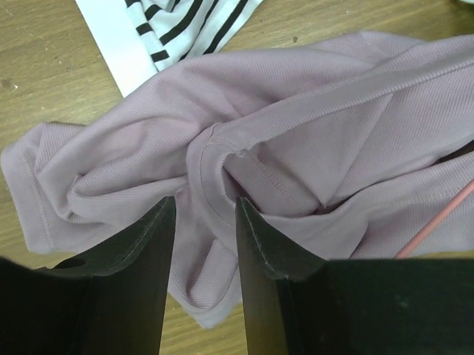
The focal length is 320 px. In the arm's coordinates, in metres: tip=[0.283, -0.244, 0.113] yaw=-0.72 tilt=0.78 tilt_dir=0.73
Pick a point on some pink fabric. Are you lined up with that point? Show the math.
Pink fabric: at (331, 131)
Where the gripper would land if it went straight down: (201, 192)
Gap right in the image ≈ 0.083 m
Gap up in the image ≈ 0.034 m
Image right, in the arm's axes = (cos(yaw), sin(yaw)) = (cos(-0.72), sin(-0.72)) = (0.752, -0.659)
Image up, in the arm's axes = (-sin(yaw), cos(yaw)) = (0.659, 0.752)
Move = gap right · image right + gap up · image up = 0.083 · (0.752, -0.659) + 0.034 · (0.659, 0.752) = (0.085, -0.029) m
Target = tip + move = (0.283, -0.244) + (0.085, -0.029) = (0.368, -0.273) m
Distance to move = √(0.085² + (-0.029)²) = 0.090 m
Lined up (within 0.02 m)? 0.090 ≥ 0.02, so no
